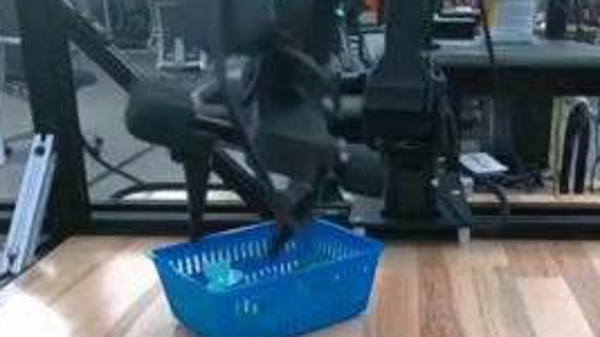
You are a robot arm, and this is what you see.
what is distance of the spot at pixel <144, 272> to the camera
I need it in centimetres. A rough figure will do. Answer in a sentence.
The spot at pixel <144, 272> has a depth from the camera of 68 cm.
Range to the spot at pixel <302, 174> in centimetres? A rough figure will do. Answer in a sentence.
Looking through the camera, the spot at pixel <302, 174> is about 50 cm away.
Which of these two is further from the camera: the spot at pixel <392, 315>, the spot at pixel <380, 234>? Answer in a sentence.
For the spot at pixel <392, 315> versus the spot at pixel <380, 234>, the deeper object is the spot at pixel <380, 234>.
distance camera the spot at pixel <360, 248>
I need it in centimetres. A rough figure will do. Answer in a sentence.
Measured from the camera, the spot at pixel <360, 248> is 58 cm away.
